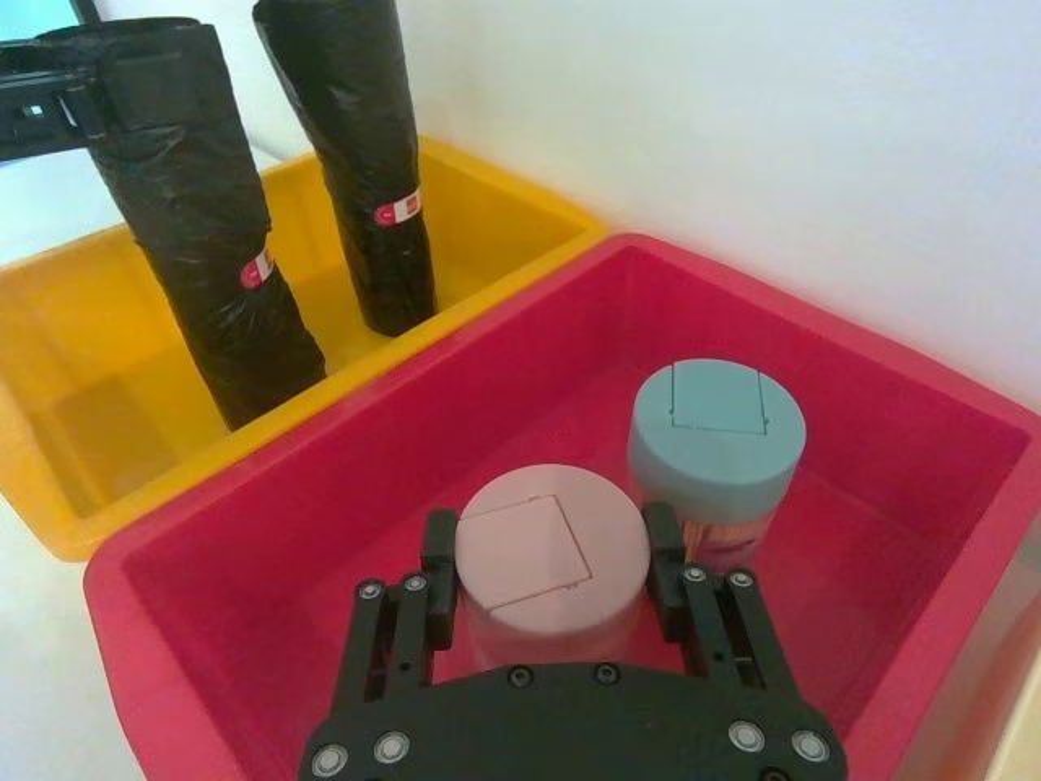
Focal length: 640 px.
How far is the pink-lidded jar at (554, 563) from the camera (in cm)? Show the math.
Actual size ≈ 4.7 cm
Edge pixels: (457, 569), (648, 558)
Apparent size = √((648 − 457)² + (569 − 558)²) = 191 px
Depth = focal length × actual size / apparent size = 640 × 4.7 / 191 = 15.7 cm
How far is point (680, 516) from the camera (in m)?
0.18
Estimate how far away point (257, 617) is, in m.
0.22
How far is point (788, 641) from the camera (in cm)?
21.3
